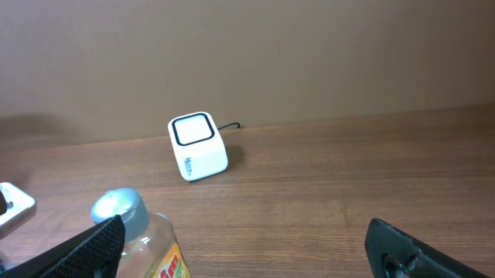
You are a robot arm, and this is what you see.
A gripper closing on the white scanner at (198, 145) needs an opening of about 9 cm.
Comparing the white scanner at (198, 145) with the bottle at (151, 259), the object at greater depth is the white scanner.
